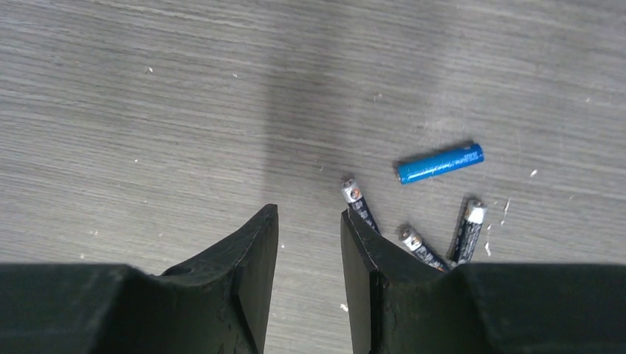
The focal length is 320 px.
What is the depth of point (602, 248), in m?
0.183
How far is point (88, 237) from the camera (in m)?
0.205
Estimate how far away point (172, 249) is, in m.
0.204
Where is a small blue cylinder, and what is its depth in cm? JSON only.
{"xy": [457, 158], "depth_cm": 16.1}
